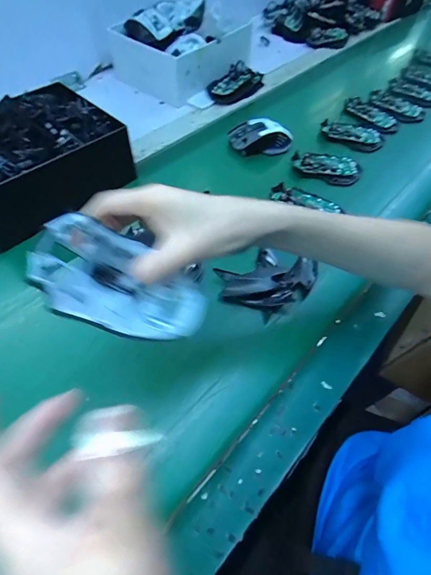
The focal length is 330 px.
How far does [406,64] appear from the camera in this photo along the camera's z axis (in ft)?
2.471

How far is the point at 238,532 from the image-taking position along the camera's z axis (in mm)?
279

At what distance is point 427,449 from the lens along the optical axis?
0.253m

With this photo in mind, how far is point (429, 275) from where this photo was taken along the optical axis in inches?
12.34

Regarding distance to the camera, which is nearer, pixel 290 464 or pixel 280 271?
pixel 290 464

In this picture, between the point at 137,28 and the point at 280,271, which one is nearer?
the point at 280,271

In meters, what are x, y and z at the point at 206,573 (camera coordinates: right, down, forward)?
(-0.007, 0.228, 0.262)

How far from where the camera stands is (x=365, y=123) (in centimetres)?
61.8

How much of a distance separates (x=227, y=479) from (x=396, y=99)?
75.0 cm

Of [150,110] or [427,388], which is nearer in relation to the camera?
[427,388]

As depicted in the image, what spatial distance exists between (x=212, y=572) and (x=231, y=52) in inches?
32.40

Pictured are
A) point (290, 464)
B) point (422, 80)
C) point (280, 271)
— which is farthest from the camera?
point (422, 80)

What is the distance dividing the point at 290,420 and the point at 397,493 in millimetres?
105

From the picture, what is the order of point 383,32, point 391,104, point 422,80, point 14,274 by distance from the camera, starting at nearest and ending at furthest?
point 14,274
point 391,104
point 422,80
point 383,32

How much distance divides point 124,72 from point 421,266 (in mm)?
702

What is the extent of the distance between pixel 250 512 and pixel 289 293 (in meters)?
0.223

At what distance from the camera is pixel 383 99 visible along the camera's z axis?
66.8 centimetres

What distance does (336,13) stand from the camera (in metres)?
0.851

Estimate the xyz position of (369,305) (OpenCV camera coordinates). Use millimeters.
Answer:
(192, 22, 410)

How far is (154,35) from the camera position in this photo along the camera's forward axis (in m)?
0.629

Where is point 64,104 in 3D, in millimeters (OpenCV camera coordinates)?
(-219, -266, 479)

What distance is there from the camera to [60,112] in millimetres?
467

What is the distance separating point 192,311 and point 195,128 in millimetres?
486
